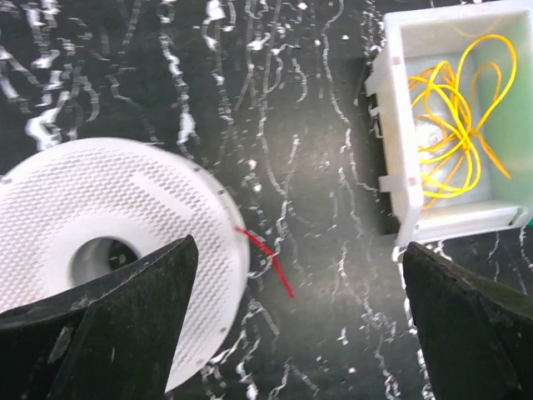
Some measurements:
> If the white perforated spool switched sides relative to the gripper, would it end up on the camera's right?
yes
> Of the two upright gridlines in a rule-of-thirds overlay, which one, right or left, is closer to the white perforated spool?
left
